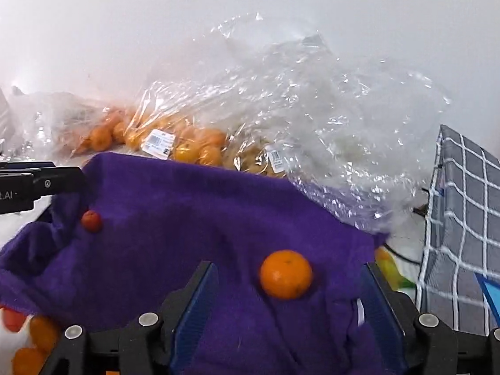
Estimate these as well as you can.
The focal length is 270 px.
| the fruit at (286, 271) breadth (cm) | 4 |
| the fruit at (286, 271)–the purple towel at (303, 354) distance (cm) | 7 |
| larger camera distance the fruit at (286, 271) or the purple towel | fruit |
